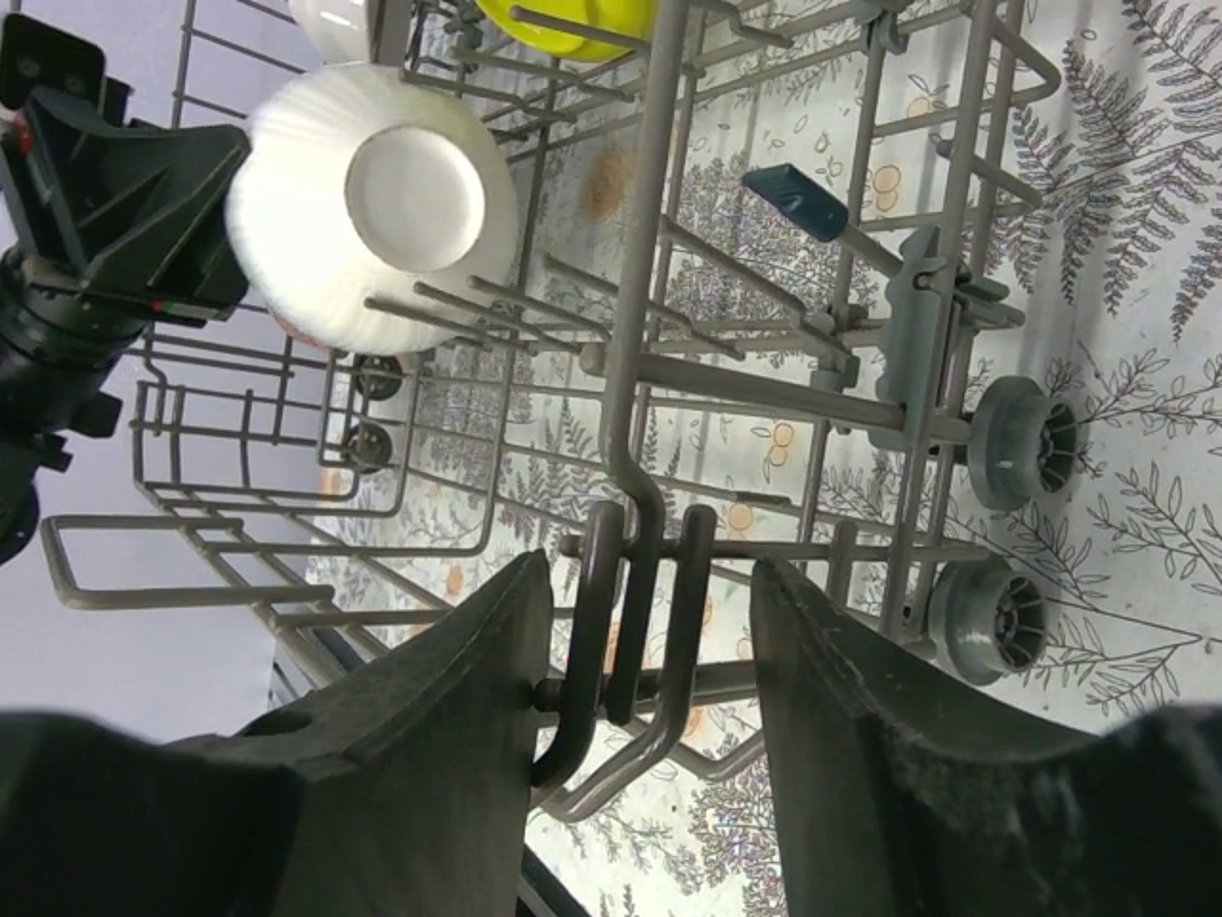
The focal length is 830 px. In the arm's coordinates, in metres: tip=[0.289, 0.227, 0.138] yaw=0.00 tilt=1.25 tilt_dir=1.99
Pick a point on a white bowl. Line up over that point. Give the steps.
White bowl: at (375, 199)
Where the gripper would land: (961, 581)
Offset right in the picture ≈ -0.174 m
Offset up in the picture ≈ 0.148 m
Picture right, in the arm's axes = (cos(yaw), sin(yaw)) = (cos(0.00), sin(0.00)) = (1.000, 0.000)
Picture up, in the arm's axes = (-sin(yaw), cos(yaw)) = (0.000, 1.000)
Move = offset right × picture right + offset up × picture up = -0.174 × (1.000, 0.000) + 0.148 × (0.000, 1.000) = (-0.174, 0.148) m
Goal = tip + move = (0.289, 0.227) + (-0.174, 0.148) = (0.115, 0.375) m
Distance to move = √((-0.174)² + 0.148²) = 0.228 m
Lined up before the move (within 0.02 m)? 0.228 ≥ 0.02, so no
